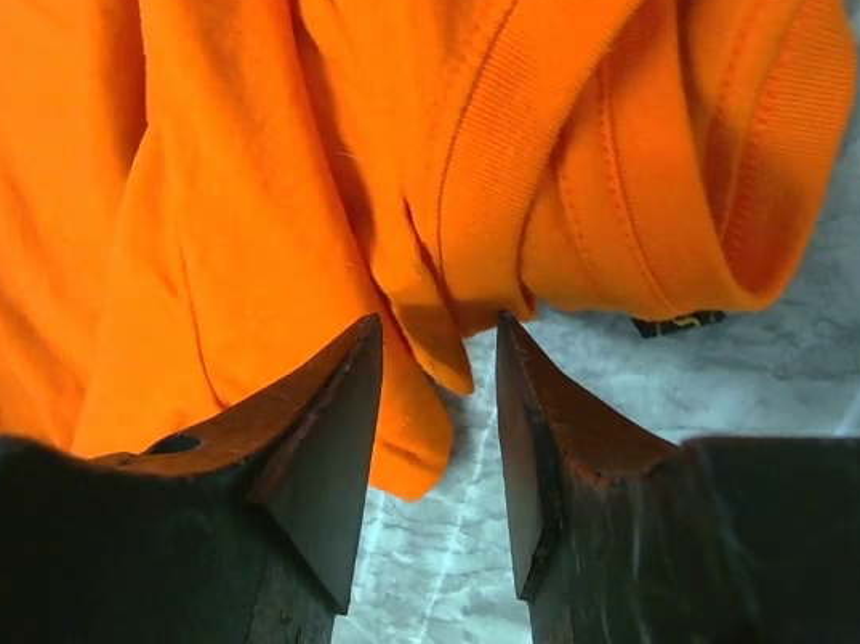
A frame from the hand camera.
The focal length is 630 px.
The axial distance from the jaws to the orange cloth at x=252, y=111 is 1.2 in.
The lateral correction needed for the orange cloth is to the left.
